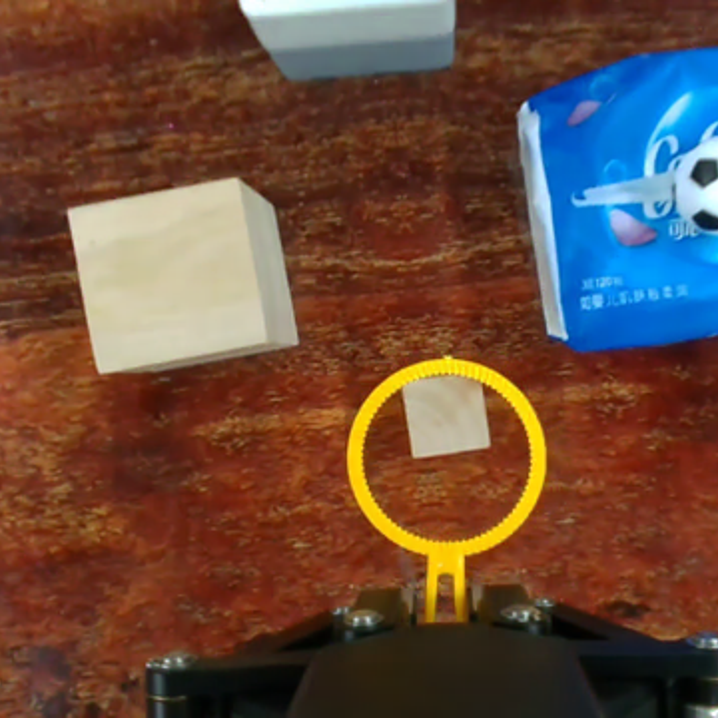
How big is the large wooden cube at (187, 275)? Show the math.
Actual size ≈ 7.6 cm
Endpoints: (84, 294), (282, 258)
Apparent size = √((282 - 84)² + (294 - 258)²) = 201 px
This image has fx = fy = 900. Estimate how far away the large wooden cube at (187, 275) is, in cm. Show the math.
Distance = focal length × actual size / apparent size = 900 × 7.6 / 201 = 34.0 cm
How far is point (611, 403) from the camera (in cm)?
37.5
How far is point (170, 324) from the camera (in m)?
0.317
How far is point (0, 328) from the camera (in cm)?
37.9
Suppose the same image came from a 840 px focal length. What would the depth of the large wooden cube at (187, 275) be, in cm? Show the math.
Distance = focal length × actual size / apparent size = 840 × 7.6 / 201 = 31.8 cm
